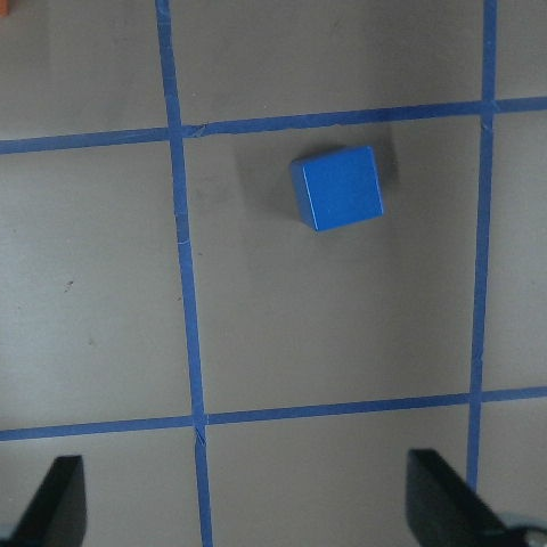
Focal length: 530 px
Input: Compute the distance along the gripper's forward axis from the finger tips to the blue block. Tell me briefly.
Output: Around 21.3 cm forward.
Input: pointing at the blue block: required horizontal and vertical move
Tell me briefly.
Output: 7.8 cm to the right and 9.5 cm up to line up with the blue block.
